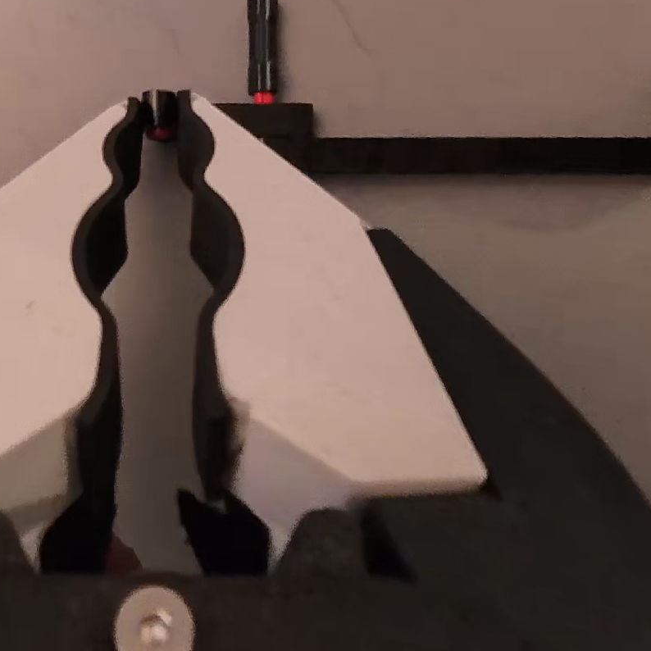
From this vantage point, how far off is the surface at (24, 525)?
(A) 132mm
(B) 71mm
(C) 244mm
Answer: (B)
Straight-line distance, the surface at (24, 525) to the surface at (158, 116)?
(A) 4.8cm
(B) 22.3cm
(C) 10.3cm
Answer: (C)
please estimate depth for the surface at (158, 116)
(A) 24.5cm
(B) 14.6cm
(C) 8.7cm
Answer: (B)
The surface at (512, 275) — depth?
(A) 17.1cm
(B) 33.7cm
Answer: (A)
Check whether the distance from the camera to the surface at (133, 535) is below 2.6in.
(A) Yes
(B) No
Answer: (B)
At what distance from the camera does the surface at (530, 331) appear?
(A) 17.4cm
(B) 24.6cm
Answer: (A)
